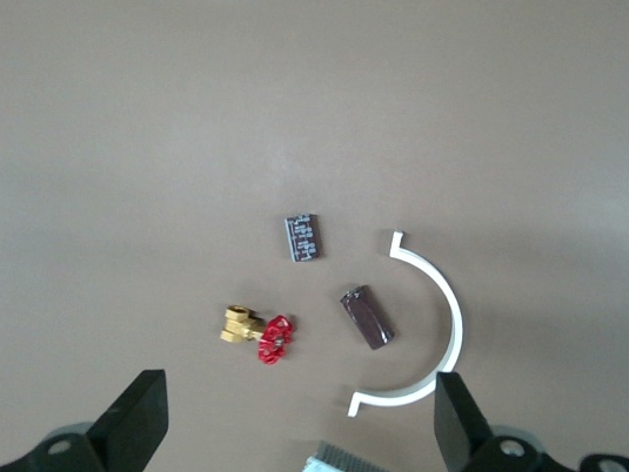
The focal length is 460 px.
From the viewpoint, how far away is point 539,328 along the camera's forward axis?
0.454 m

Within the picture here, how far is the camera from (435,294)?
47.2 cm

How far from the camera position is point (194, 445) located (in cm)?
53.5

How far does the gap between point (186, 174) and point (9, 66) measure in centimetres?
25.9

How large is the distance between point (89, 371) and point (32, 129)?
0.297 m

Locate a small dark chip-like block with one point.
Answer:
(302, 237)

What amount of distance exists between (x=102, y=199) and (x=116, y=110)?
0.338 feet

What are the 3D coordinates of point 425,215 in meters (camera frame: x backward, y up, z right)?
(-0.468, 0.021, 0.114)

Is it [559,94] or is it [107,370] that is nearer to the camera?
[559,94]

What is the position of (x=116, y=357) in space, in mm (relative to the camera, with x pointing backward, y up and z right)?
(-546, -143, -232)

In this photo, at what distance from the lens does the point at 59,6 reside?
529mm

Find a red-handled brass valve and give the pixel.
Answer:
(256, 332)

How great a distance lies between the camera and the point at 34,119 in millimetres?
544

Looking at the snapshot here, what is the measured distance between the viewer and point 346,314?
491 millimetres

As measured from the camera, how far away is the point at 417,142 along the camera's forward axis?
0.464 metres

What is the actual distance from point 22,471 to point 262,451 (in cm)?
45.6

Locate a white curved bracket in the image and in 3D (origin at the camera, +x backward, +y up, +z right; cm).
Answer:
[457,334], at (-45.1, -9.8, 14.3)

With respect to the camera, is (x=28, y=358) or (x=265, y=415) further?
(x=28, y=358)

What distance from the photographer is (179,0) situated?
1.645 ft

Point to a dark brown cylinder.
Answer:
[367,319]

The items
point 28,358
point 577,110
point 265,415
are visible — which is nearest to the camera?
point 577,110
